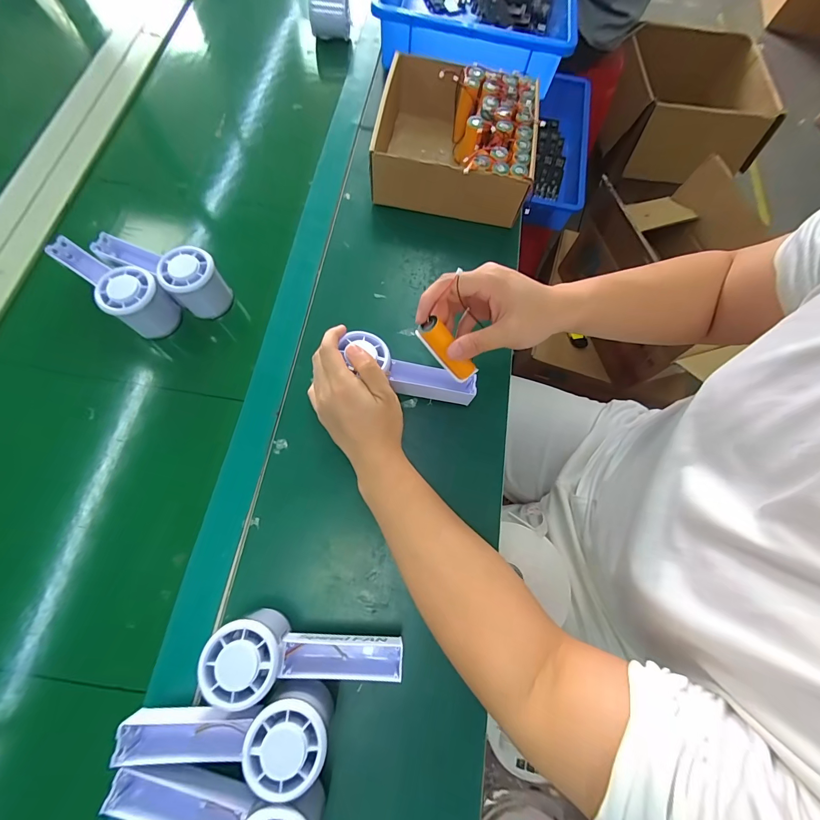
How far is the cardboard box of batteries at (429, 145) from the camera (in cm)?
46.4
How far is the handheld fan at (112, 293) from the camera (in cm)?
39.9
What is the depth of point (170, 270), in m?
0.384
